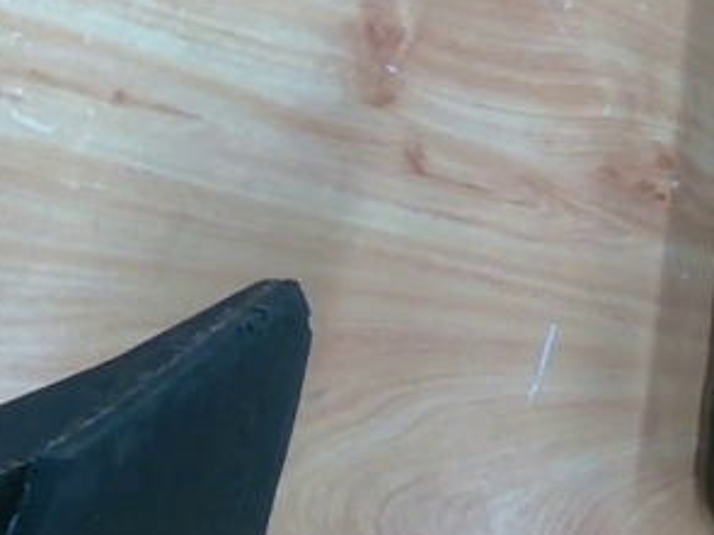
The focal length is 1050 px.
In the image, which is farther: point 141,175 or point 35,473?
point 141,175

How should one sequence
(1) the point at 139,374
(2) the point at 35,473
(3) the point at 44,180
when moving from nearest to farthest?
(2) the point at 35,473 < (1) the point at 139,374 < (3) the point at 44,180

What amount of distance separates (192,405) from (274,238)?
167 millimetres

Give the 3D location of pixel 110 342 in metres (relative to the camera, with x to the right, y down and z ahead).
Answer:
(-0.057, 0.017, 0.271)

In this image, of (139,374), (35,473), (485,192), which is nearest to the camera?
(35,473)

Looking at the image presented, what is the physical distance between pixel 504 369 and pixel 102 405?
0.196 m

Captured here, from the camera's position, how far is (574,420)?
11.49 inches

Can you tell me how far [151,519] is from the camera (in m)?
0.108

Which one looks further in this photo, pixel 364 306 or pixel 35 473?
pixel 364 306

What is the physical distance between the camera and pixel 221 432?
12.4cm

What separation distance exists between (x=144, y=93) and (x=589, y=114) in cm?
12.3

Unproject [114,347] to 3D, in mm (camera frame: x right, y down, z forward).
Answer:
(-56, 19, 272)

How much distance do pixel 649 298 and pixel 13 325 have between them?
0.547ft

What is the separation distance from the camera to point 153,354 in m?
0.121

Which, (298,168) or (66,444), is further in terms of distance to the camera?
(298,168)

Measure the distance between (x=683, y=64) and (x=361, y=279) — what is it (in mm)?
123

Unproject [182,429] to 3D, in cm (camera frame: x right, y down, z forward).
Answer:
(-1.7, 1.6, 11.4)

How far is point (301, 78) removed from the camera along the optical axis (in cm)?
28.9

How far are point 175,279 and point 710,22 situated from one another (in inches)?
7.08

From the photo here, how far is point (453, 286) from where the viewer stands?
29.0 centimetres

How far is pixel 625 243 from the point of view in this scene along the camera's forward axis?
302 mm

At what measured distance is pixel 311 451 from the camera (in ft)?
0.910

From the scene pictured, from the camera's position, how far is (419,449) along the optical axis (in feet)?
0.927
